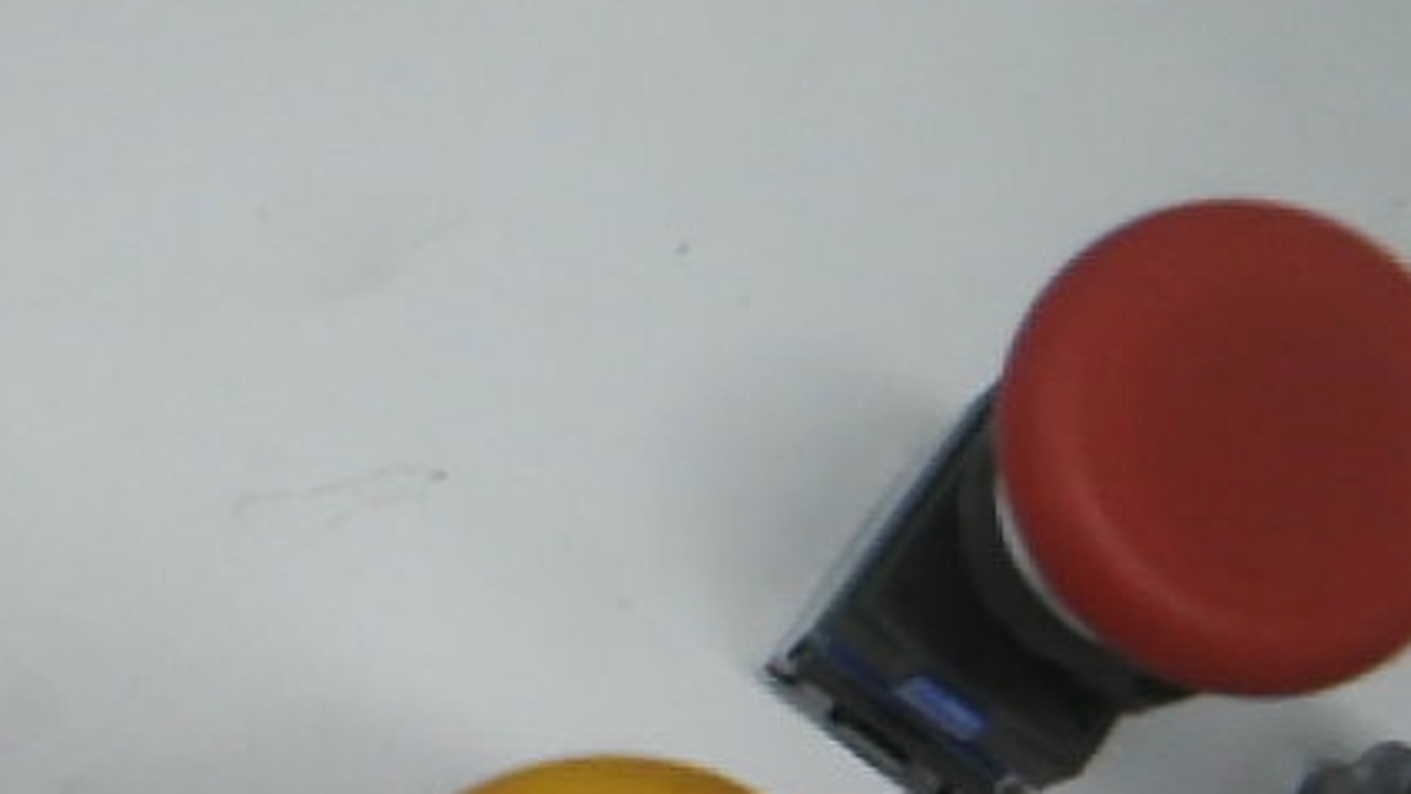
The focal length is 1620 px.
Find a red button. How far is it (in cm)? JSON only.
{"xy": [1243, 420], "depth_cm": 12.2}
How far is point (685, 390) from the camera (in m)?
0.20
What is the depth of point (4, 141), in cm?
19.4
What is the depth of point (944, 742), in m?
0.17
